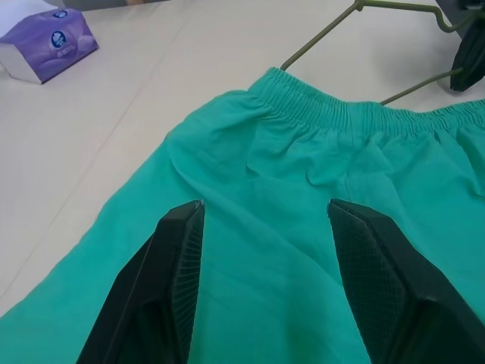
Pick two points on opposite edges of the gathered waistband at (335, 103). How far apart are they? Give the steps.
Real size ≈ 17.4 cm
Endpoints: (248, 90), (473, 125)
Size in the image = √((473 - 248)² + (125 - 90)²) = 228 px
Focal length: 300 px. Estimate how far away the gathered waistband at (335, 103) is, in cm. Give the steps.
Distance = focal length × real size / size in the image = 300 × 17.4 / 228 = 22.9 cm
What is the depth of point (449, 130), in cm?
22.3
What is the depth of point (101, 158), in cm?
30.0
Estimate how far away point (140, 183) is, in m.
0.217
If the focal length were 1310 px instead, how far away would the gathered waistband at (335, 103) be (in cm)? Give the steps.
Distance = focal length × real size / size in the image = 1310 × 17.4 / 228 = 100.0 cm
